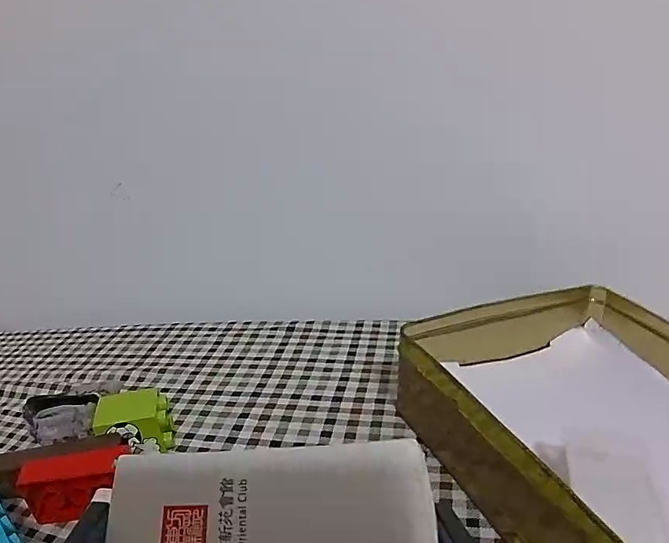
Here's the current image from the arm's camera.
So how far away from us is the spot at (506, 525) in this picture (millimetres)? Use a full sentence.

From the lens, the spot at (506, 525) is about 175 millimetres away.

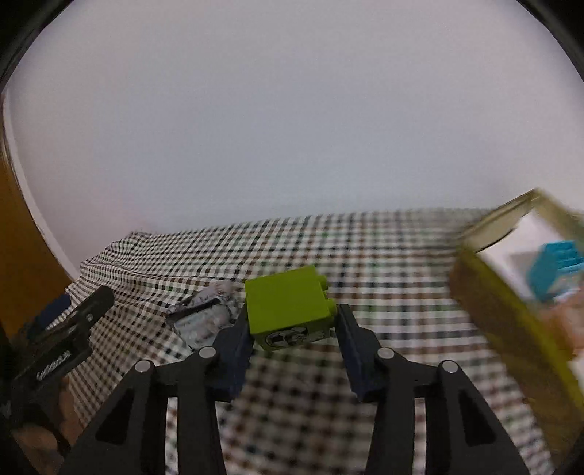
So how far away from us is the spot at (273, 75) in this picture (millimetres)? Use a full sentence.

From the lens, the spot at (273, 75) is about 186 millimetres away.

